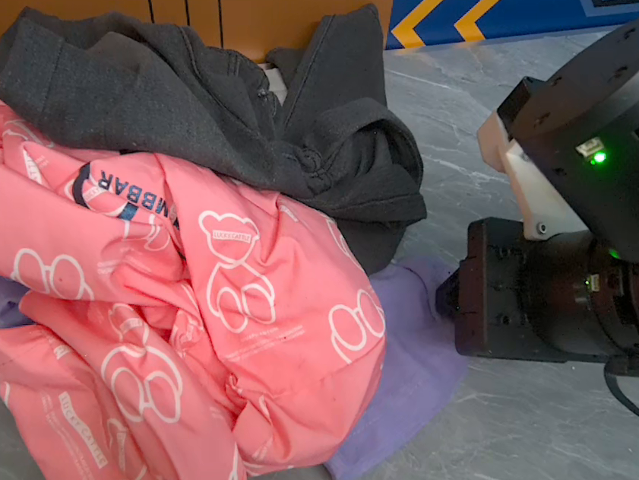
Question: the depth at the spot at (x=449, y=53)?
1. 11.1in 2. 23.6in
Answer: 2

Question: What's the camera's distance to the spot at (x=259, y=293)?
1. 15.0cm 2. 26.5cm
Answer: 2

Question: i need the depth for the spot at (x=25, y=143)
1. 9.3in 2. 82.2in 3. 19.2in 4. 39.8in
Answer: 1

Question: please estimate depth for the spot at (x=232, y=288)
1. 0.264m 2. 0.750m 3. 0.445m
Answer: 1

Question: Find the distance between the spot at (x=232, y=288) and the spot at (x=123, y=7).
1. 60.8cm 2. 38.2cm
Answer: 2

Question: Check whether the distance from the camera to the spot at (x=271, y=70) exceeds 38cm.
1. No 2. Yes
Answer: 2

